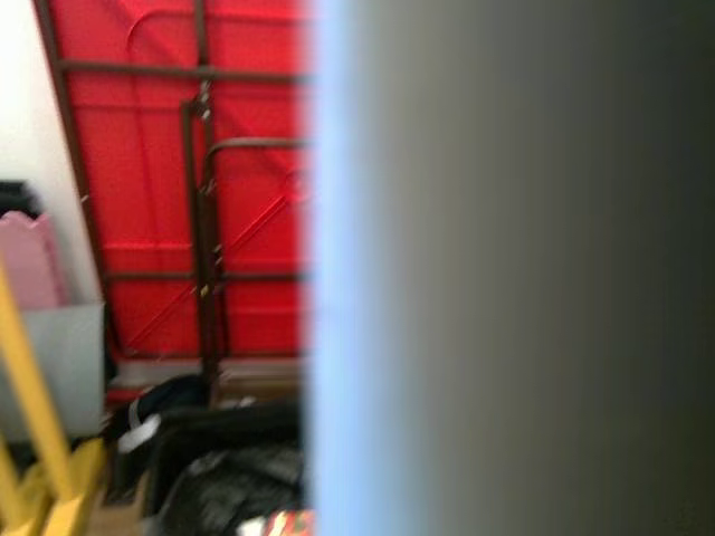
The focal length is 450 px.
Given pixel [615, 423] and pixel [369, 429], return the one closer to the camera. Tell me briefly. -> pixel [369, 429]
How far apart, point to point, are pixel [475, 423] and pixel [670, 40]? Tell me briefly. -> 7.4 centimeters or so.
What's the distance to pixel [480, 194] from the camera position? Tell me briefly. -> I'd say 8.0 centimeters.
What depth does the camera see pixel [259, 478] at? Tell me briefly. -> Somewhere near 72.3 centimeters.
Distance from pixel [480, 194] to pixel [259, 478]? Tell me briefly. -> 75.6 centimeters or so.
Would pixel [601, 68] be more than 5.2 centimeters from the camera in this shot? (yes/no) -> Yes
